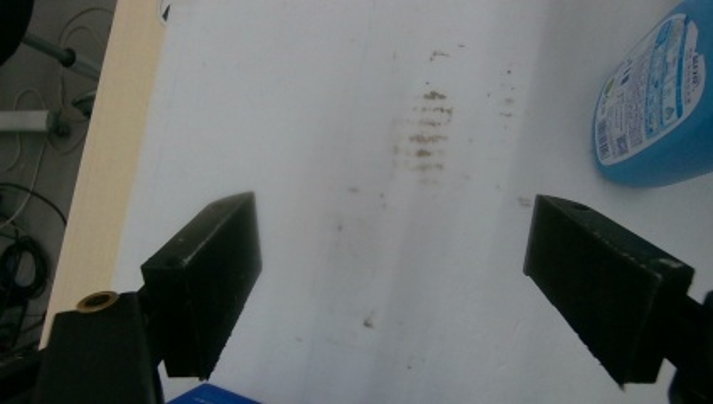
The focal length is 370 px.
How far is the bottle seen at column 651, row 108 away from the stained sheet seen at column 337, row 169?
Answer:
199 mm
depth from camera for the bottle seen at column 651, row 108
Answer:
178 mm
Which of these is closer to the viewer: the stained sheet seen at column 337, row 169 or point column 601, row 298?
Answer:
Point column 601, row 298
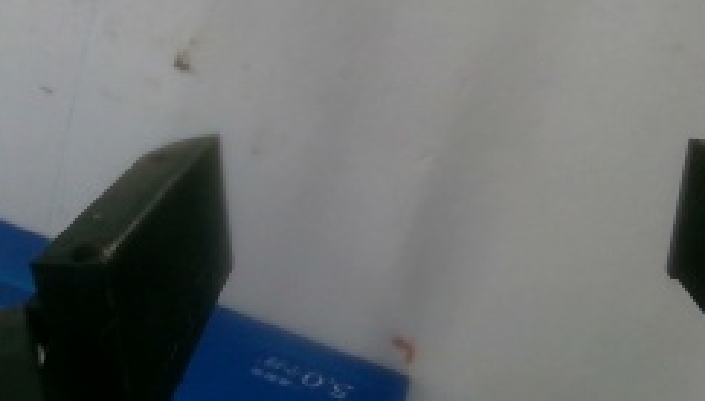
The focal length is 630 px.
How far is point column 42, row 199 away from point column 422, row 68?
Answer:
160 mm
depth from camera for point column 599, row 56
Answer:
208 mm
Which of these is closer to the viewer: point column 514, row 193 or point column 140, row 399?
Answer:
Point column 140, row 399
